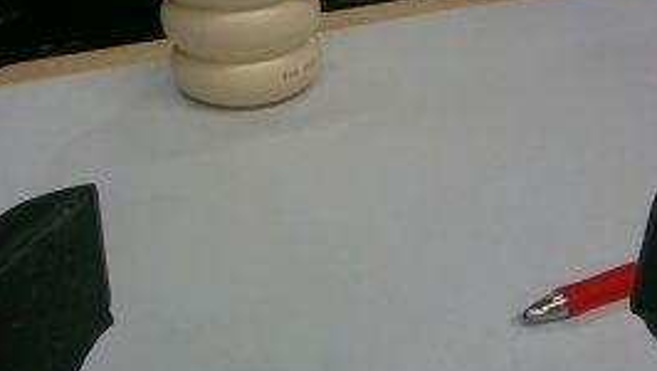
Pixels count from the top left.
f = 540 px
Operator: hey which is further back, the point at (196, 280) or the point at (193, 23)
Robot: the point at (193, 23)
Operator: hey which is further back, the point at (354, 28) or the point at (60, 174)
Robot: the point at (354, 28)
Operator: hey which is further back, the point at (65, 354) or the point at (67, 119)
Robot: the point at (67, 119)
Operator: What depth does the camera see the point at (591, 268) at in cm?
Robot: approximately 23.2 cm
